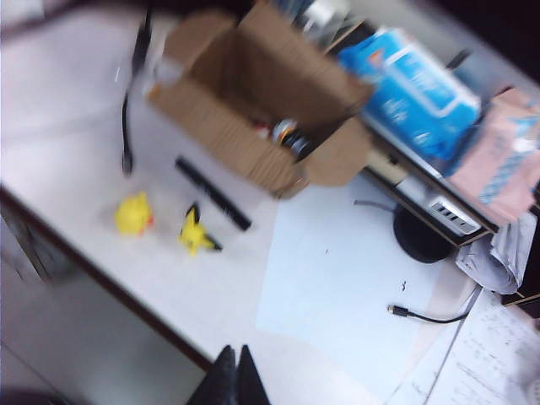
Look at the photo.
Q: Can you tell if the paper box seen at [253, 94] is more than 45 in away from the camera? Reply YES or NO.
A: NO
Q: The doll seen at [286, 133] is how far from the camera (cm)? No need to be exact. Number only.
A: 55
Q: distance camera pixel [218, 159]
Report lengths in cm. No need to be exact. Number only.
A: 45
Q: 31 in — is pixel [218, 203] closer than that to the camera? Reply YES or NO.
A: YES
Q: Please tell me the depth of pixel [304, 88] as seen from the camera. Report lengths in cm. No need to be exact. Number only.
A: 51
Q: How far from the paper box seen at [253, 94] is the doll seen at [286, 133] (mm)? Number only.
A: 83
